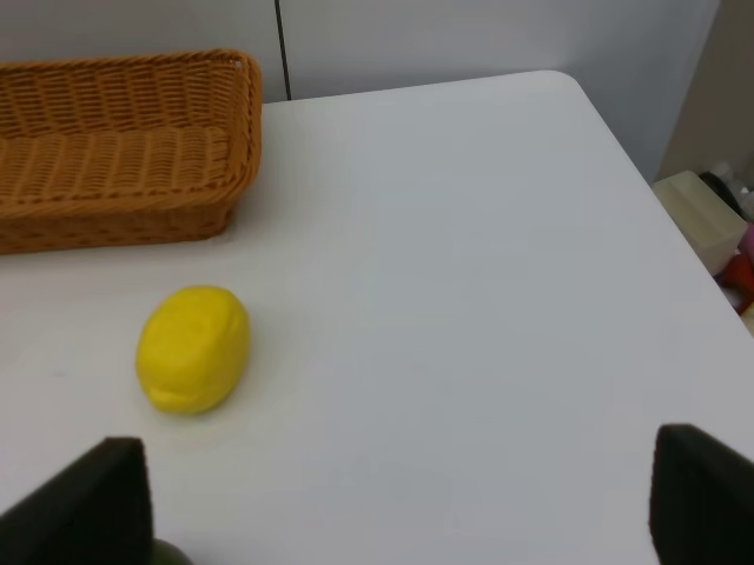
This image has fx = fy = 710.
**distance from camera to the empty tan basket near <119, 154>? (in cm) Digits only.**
61.7

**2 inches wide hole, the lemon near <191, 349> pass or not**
no

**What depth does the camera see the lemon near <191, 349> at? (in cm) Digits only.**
40.3

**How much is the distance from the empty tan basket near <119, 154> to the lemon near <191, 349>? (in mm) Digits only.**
286

